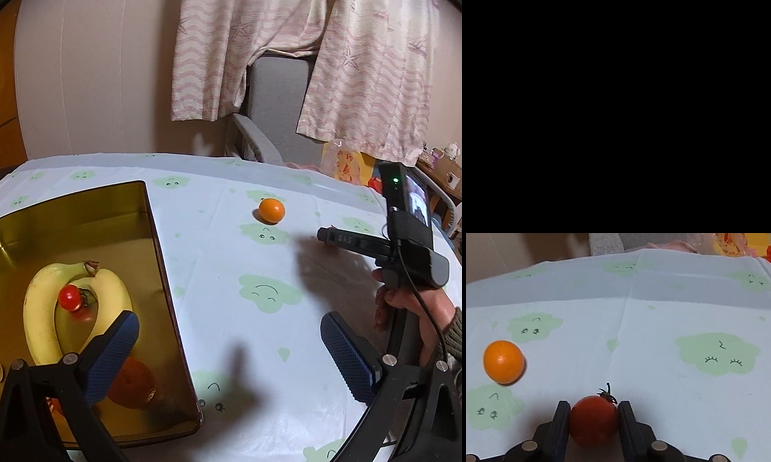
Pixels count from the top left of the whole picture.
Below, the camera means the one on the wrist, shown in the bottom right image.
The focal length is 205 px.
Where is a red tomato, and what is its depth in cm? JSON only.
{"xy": [593, 424], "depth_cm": 10.3}
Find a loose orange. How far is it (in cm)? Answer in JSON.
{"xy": [503, 362], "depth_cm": 15.0}
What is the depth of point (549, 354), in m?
0.176
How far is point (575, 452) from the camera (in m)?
0.117
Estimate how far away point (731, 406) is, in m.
0.110
